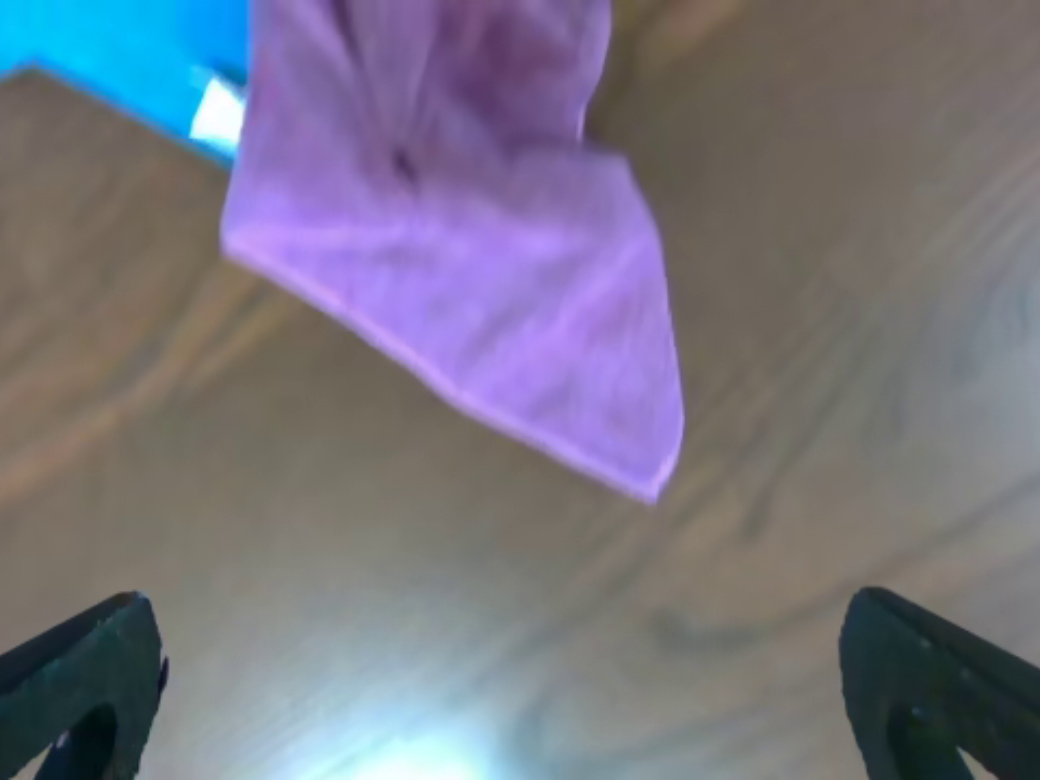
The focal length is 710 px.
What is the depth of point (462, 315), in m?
0.278
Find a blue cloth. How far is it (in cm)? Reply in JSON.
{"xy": [66, 63], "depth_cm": 26.8}
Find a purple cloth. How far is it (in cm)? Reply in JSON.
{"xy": [477, 258], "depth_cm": 27.2}
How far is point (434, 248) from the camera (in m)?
0.274
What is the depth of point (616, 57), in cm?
28.7
